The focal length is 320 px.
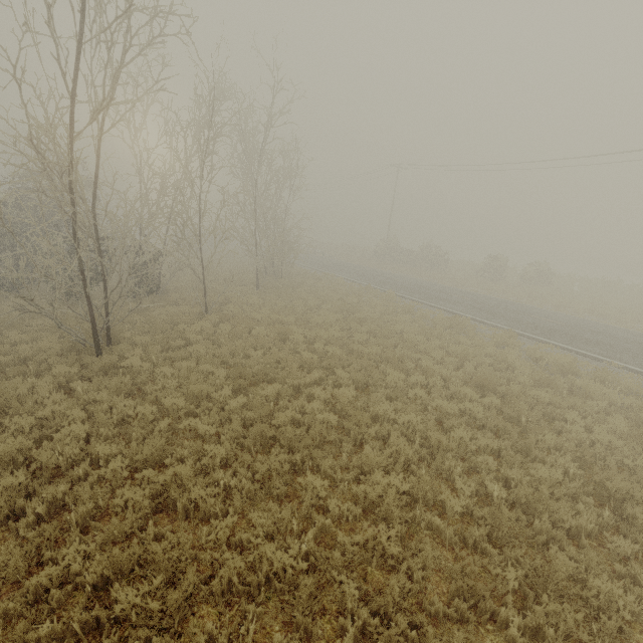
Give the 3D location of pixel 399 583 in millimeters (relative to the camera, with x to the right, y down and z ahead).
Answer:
(1016, 3415, 4195)

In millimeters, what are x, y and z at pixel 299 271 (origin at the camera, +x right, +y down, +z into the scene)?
(-1892, -4355, 28156)

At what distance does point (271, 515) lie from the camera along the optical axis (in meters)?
5.30

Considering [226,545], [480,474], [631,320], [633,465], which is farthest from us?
[631,320]

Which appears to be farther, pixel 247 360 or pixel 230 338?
pixel 230 338

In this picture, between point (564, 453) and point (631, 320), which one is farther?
point (631, 320)

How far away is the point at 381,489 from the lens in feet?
18.5

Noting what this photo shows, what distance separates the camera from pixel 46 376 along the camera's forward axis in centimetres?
865

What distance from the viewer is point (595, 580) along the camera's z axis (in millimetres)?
4457

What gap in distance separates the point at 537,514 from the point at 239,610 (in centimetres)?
494

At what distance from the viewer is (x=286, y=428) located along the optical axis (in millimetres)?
6879

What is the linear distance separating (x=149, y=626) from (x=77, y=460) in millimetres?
3758

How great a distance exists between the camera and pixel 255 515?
16.8 ft

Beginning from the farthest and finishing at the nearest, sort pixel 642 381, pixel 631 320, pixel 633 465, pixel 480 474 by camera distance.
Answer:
pixel 631 320, pixel 642 381, pixel 633 465, pixel 480 474

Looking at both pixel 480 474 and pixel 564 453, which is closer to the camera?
pixel 480 474

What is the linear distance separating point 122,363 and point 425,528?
895 centimetres

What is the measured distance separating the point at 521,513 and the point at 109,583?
6.42 m

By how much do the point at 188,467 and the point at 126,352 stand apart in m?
6.42

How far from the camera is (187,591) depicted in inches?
164

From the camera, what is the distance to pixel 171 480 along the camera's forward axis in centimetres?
606

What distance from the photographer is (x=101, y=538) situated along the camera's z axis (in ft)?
15.6

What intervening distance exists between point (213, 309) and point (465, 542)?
14.1 meters
